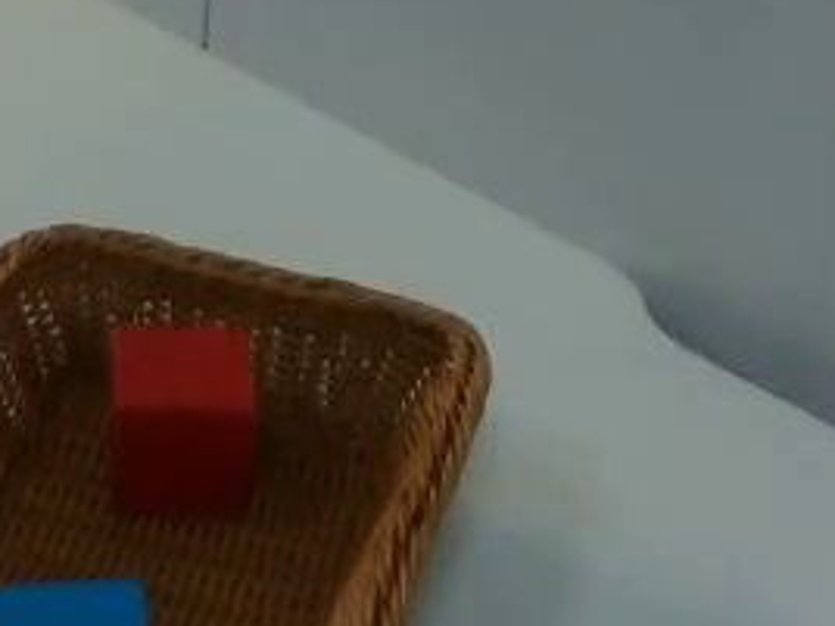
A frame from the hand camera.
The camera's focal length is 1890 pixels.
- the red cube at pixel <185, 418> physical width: 4.9 cm
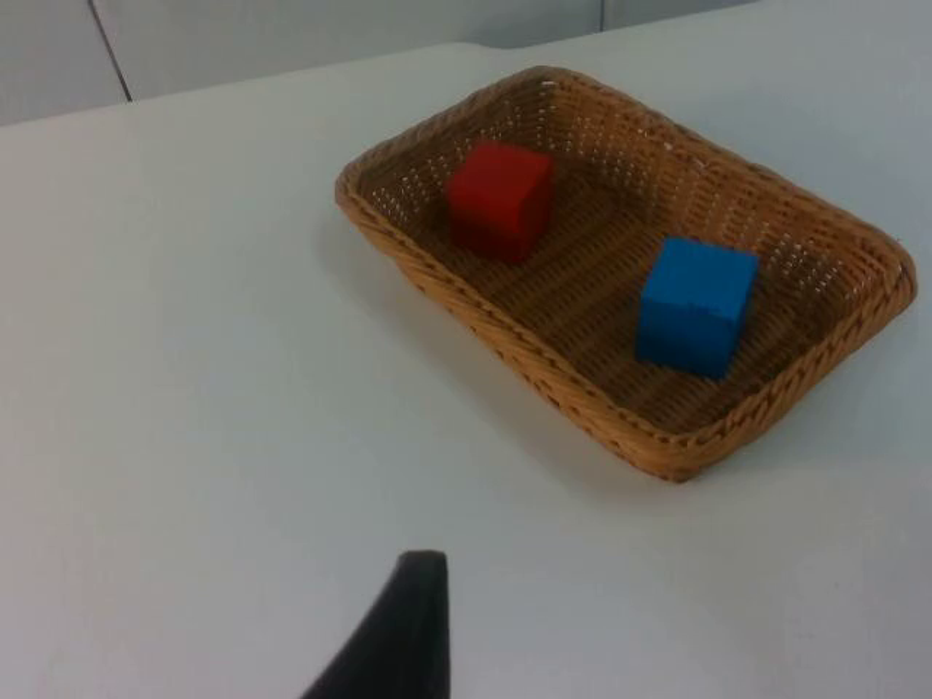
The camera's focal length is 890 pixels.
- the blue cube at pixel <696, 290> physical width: 5.1 cm
